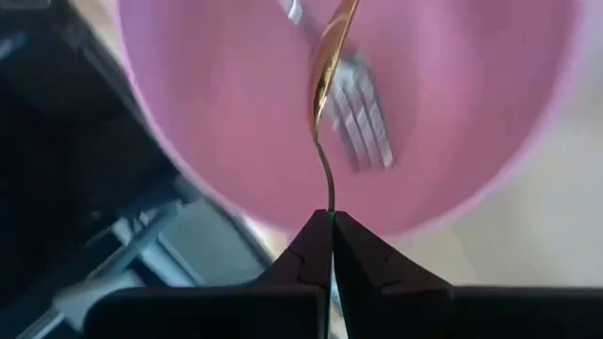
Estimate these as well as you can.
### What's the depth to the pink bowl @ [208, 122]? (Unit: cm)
16.4 centimeters from the camera.

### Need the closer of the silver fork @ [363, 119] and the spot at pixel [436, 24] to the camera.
Looks like the spot at pixel [436, 24].

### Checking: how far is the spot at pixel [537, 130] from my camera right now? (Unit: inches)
5.0 inches, roughly.

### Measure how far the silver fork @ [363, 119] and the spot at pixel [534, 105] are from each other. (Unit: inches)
About 2.8 inches, straight-line.

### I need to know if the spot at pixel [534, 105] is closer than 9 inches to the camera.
Yes

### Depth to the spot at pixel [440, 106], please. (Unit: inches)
5.4 inches or so.

